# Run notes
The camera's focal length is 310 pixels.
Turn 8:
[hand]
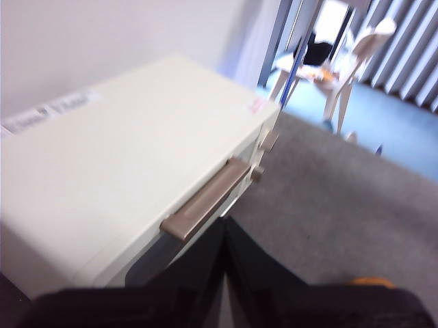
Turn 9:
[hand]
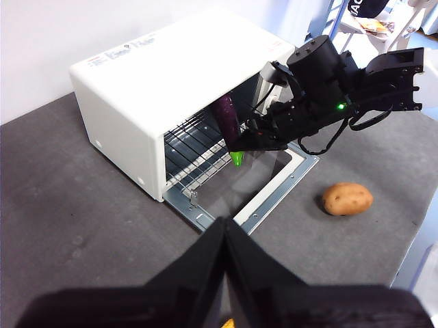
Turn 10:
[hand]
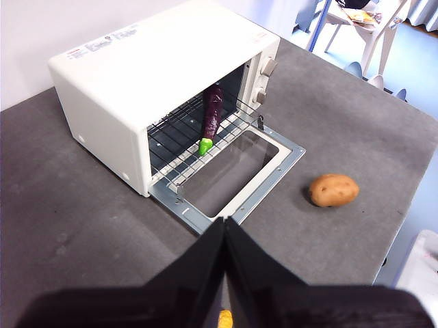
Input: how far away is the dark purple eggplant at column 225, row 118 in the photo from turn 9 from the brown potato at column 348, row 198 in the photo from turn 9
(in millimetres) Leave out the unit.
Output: 271
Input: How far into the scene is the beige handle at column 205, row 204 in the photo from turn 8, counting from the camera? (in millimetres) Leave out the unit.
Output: 312
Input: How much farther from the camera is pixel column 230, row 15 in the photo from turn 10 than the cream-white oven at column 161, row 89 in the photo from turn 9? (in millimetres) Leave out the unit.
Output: 142
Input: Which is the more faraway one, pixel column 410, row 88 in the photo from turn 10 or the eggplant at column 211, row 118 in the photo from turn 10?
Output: pixel column 410, row 88 in the photo from turn 10
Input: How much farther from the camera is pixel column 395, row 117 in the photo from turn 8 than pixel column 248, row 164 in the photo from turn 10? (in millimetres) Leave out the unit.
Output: 2033
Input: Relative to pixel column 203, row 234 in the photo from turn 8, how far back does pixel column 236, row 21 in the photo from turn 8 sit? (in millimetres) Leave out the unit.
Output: 957
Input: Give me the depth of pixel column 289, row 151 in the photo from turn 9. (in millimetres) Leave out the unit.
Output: 653
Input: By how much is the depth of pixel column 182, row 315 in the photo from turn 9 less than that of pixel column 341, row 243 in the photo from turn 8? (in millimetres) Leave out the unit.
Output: 496
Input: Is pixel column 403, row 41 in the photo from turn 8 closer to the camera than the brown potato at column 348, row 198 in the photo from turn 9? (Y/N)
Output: N
